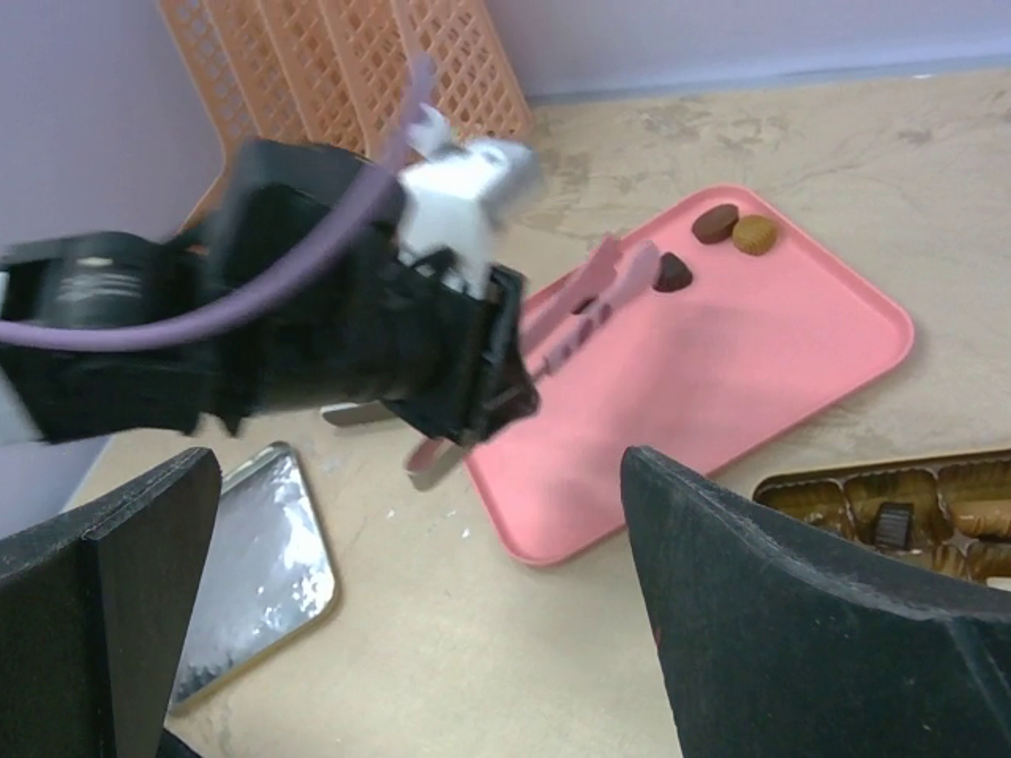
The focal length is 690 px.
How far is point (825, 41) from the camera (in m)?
0.58
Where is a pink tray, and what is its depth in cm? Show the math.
Pixel: (721, 359)
Endpoints: (469, 470), (835, 257)
Size in the image = √((835 − 469)² + (470 − 257)²) = 423 px
Real size ≈ 30.8 cm
Distance = focal length × real size / size in the image = 690 × 30.8 / 423 = 50.2 cm
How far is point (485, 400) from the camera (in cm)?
36.9
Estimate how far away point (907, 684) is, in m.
0.06
